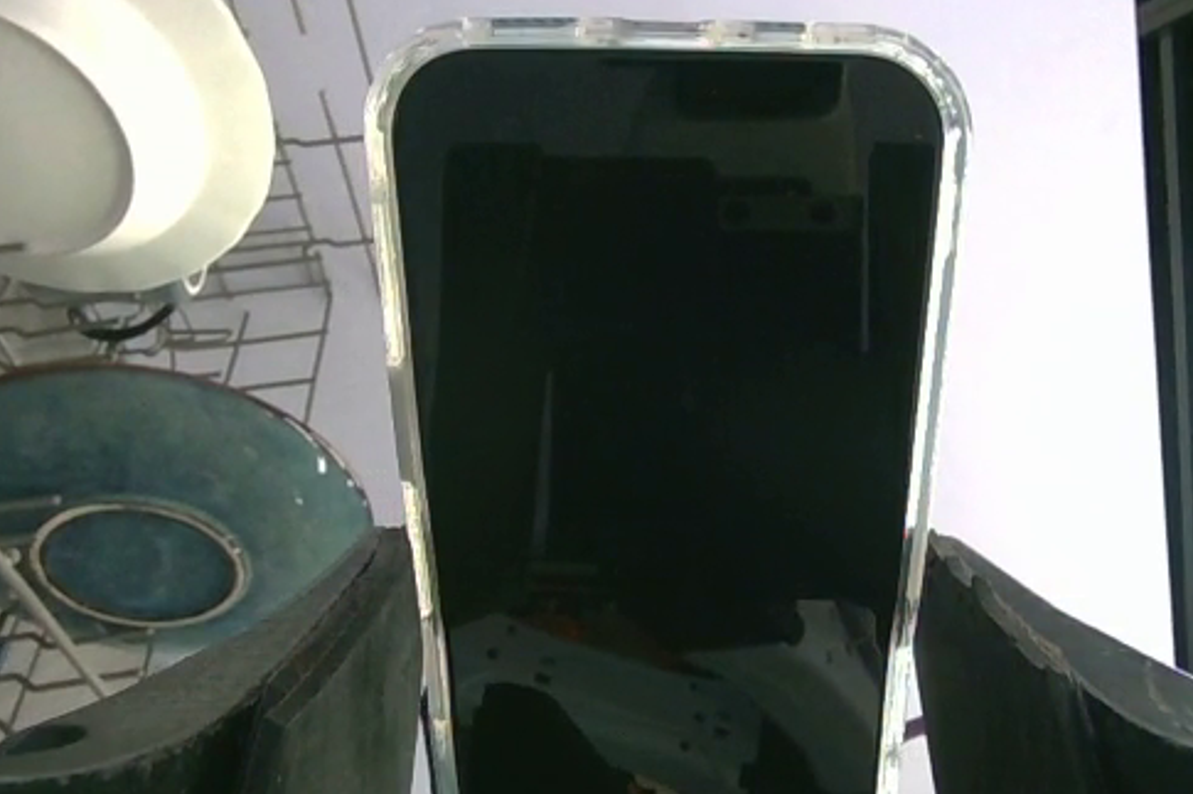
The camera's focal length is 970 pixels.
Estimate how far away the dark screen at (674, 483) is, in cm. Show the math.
Physical size ≈ 7.6 cm
Opposite edges: (408, 479), (932, 488)
Apparent size = √((932 - 408)² + (488 - 479)²) = 524 px
Distance = focal length · physical size / apparent size = 970 · 7.6 / 524 = 14.1 cm
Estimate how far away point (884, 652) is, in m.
0.152
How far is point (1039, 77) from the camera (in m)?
0.879
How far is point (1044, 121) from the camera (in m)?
0.886
